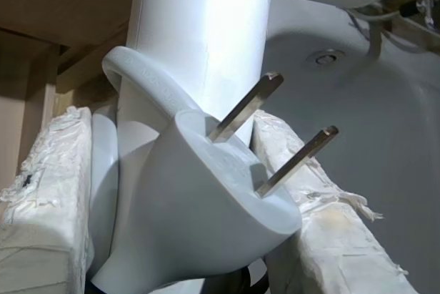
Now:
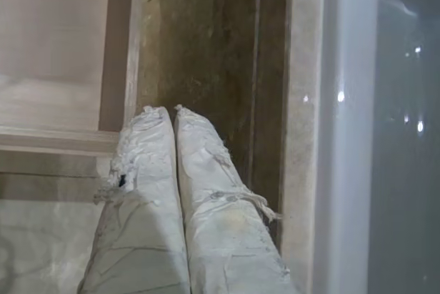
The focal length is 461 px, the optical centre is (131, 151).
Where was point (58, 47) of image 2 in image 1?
out of view
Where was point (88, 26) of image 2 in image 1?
[4, 146]
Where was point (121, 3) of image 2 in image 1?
[33, 129]
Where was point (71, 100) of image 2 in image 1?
out of view
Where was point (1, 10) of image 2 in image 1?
out of view
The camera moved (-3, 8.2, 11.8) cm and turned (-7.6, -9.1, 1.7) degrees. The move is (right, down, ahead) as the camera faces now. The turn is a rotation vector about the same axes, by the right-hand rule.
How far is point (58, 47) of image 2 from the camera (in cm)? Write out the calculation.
In image 1: out of view, so can't triangulate
Depth by eye: about 70.9 cm
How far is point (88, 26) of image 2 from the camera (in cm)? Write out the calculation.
In image 1: (4, 146)
Lens distortion: small
With the camera's turn undone = (4, 146) rotated by (7.6, 9.1, -1.7) degrees = (78, 88)
Disparity in y = 88 - 26 = 62 px
Pixels from centre = 88 - 151 = -63 px
Depth = (focal length * move down - pixels from centre * move ahead) / disparity = (461 * 8.2 - (-63) * 11.8) / 62 = (3780.2 - (-743.4)) / 62 = 4523.6 / 62 = 73.0 cm
